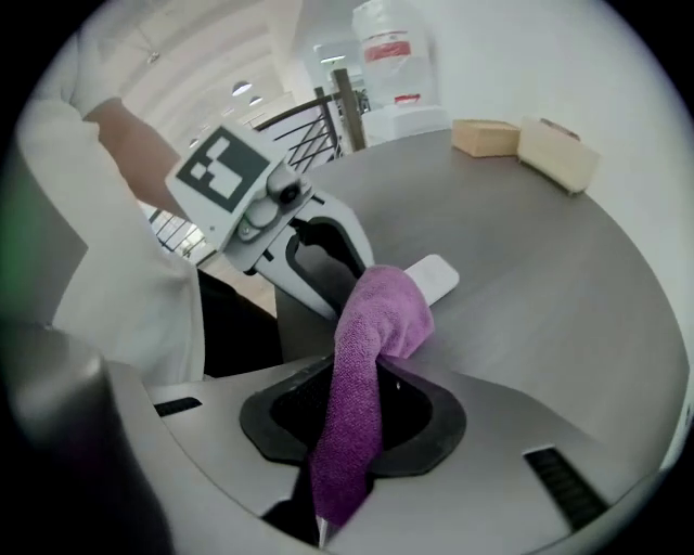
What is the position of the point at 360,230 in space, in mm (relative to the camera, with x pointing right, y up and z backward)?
(8, 43, -160)

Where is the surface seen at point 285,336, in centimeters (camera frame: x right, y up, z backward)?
(-8.9, -8.5, -20.3)

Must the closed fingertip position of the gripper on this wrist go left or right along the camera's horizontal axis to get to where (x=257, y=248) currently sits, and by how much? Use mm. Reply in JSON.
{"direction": "left", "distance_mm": 75}

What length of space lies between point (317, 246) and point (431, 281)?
194mm

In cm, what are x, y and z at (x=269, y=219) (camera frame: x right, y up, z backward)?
(-6.7, 4.4, -12.1)

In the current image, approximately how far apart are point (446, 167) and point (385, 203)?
211 mm

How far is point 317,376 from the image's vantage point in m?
0.076

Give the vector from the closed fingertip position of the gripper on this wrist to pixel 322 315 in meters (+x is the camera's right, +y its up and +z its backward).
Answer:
(-0.021, 0.013, -0.043)

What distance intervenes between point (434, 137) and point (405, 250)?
583 millimetres

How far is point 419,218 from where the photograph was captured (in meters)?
0.257

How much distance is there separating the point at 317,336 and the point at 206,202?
0.582 feet

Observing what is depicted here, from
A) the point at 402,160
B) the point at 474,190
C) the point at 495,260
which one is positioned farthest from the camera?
the point at 402,160

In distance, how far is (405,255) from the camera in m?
0.225

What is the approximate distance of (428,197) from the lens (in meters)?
0.280

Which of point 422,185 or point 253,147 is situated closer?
point 253,147

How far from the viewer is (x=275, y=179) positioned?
0.107m

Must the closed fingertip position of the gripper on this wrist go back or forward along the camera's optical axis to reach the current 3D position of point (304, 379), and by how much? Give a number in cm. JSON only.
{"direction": "back", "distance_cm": 3.8}

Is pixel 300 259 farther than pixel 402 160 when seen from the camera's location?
No

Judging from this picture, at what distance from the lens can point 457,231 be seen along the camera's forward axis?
223 mm

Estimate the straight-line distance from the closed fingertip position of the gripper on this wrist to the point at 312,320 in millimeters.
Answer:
110

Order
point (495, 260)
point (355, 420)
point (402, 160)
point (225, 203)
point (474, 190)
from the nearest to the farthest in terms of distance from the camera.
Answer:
point (355, 420) → point (225, 203) → point (495, 260) → point (474, 190) → point (402, 160)

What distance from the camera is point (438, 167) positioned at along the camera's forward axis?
0.336 metres

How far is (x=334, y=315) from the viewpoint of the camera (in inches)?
5.94

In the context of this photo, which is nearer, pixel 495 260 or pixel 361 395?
pixel 361 395

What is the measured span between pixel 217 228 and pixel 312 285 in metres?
0.091

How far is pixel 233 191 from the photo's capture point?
0.092m

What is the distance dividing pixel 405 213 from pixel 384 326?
0.750 feet
